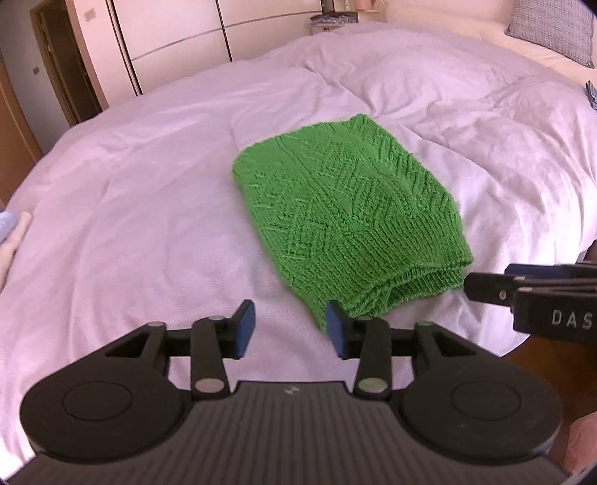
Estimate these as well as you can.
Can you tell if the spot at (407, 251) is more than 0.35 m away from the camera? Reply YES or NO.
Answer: NO
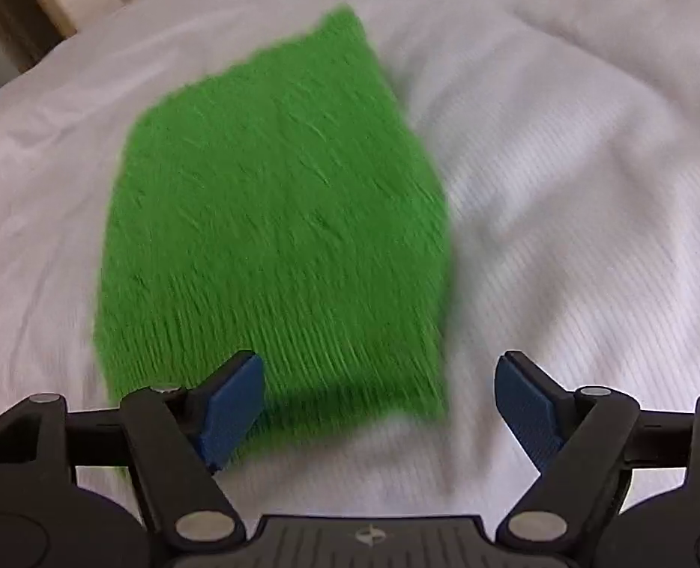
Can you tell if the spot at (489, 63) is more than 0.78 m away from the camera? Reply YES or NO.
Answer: NO
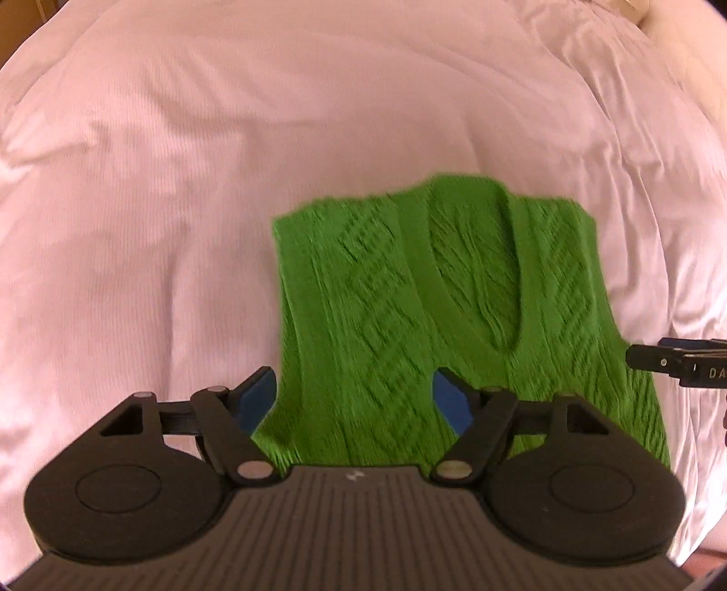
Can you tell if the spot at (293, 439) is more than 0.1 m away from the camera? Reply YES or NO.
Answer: YES
